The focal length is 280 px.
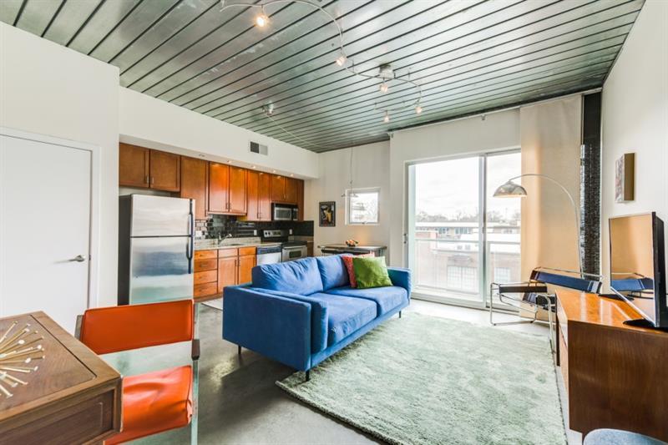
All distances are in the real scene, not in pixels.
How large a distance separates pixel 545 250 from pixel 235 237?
4990 mm

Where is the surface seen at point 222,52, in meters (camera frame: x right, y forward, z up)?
(-1.04, 2.64, 1.58)

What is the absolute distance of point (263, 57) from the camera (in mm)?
2717

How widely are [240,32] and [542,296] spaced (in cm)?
396

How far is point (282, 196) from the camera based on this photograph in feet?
19.7

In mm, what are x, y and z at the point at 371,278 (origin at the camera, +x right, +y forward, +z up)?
(475, 3549, -700)

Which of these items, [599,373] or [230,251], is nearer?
[599,373]

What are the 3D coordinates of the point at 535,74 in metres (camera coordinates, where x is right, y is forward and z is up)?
(2.15, 3.02, 1.57)

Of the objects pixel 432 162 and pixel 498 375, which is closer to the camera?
pixel 498 375

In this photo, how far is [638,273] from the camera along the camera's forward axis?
1.70 metres

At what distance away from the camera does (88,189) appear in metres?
2.87

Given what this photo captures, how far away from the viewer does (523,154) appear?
12.2 ft

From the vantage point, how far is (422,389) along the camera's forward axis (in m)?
2.13

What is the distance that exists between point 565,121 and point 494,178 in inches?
40.2

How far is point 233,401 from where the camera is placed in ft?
6.55

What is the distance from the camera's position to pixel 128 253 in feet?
11.5

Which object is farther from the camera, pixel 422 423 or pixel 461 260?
pixel 461 260

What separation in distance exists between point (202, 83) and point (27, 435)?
3.40m

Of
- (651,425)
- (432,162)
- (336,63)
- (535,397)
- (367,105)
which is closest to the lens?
(651,425)

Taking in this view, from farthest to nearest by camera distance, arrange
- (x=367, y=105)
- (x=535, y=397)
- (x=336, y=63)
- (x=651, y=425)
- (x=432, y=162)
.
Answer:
(x=432, y=162) > (x=367, y=105) > (x=336, y=63) > (x=535, y=397) > (x=651, y=425)

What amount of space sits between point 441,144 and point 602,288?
2.66 meters

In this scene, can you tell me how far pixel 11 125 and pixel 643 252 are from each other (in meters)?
4.72

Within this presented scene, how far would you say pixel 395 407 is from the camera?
1914 mm
